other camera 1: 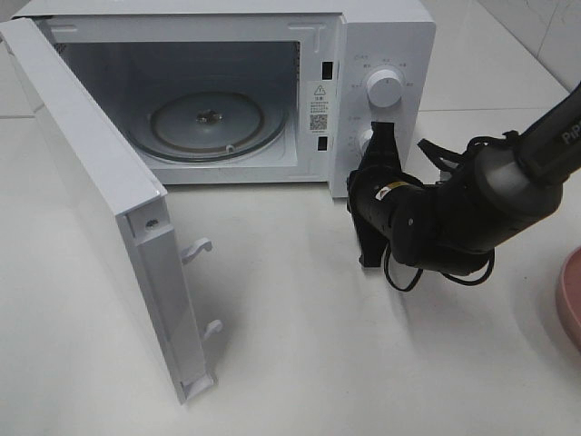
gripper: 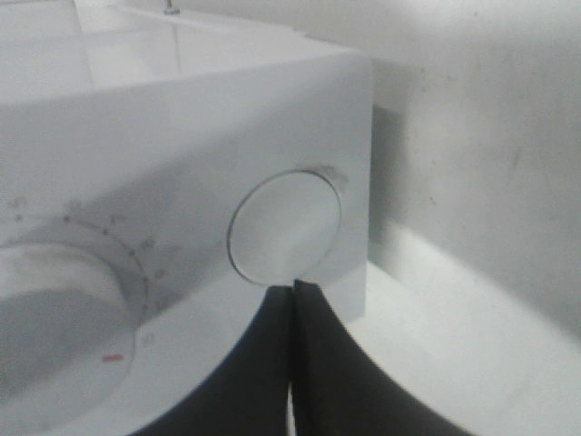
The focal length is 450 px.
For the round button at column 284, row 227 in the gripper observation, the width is 3.7 centimeters.
